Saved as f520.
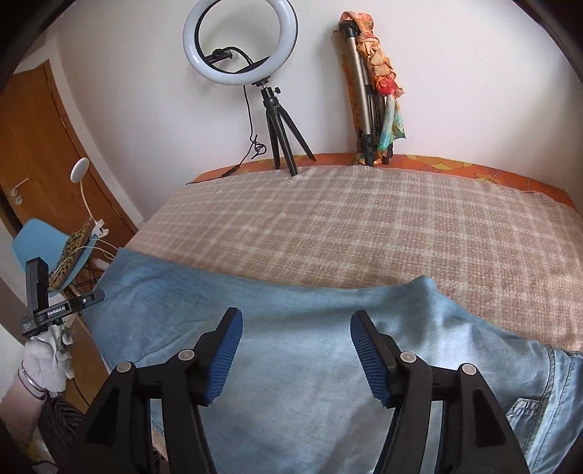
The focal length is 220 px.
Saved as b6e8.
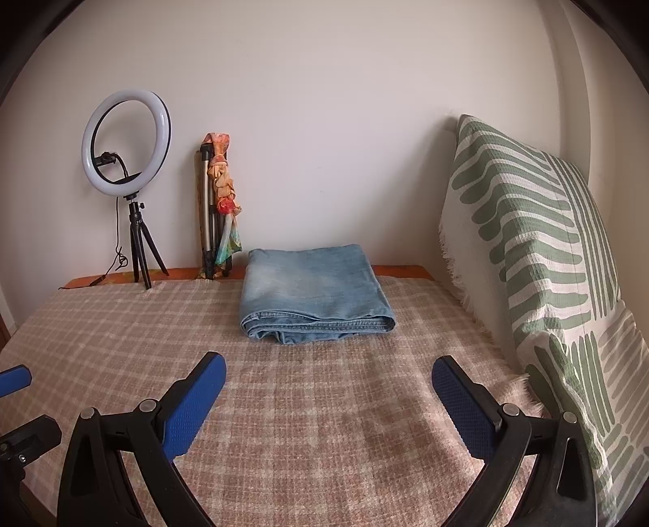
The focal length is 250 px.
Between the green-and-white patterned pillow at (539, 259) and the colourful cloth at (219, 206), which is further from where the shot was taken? colourful cloth
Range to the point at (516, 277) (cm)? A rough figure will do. 36
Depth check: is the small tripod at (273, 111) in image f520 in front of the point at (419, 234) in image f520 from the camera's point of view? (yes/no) no
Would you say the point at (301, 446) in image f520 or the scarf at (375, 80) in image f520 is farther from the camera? scarf at (375, 80) in image f520
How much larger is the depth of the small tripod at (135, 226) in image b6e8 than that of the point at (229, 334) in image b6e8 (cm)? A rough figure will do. 7
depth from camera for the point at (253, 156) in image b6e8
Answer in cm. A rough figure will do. 50
